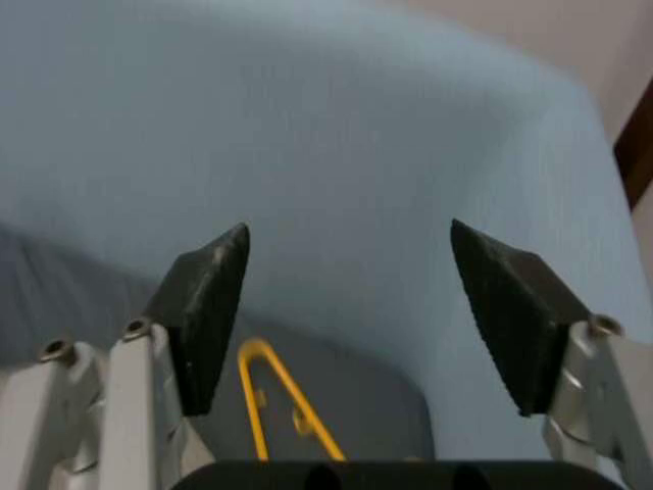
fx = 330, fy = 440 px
Estimate the camera's range to the spot at pixel <615, 32>. Answer in a sentence.
The spot at pixel <615, 32> lies at roughly 44.7cm from the camera.
Please determine how far apart the spot at pixel <386, 348> and the spot at pixel <558, 47> are. Answer in a sentence.
The spot at pixel <386, 348> and the spot at pixel <558, 47> sit about 41.3cm from each other.
What depth would a depth sensor at the camera report for the spot at pixel <386, 348>? Answer in a sentence.
The spot at pixel <386, 348> appears at a camera distance of 52.2cm.
In this picture, how far from the camera is the spot at pixel <528, 44>? Answer in a sentence.
The spot at pixel <528, 44> lies at roughly 47.9cm from the camera.
From the camera, how far is the spot at pixel <369, 344>? Answer in a sentence.
From the viewpoint of this photo, the spot at pixel <369, 344> is 52.8cm away.
Find the distance between the spot at pixel <616, 87> and the camera. Answer in a sentence.
The camera is separated from the spot at pixel <616, 87> by 46.4cm.
camera to the spot at pixel <558, 47> distance pls
Answer in a sentence.
The spot at pixel <558, 47> is at a depth of 47.0cm.
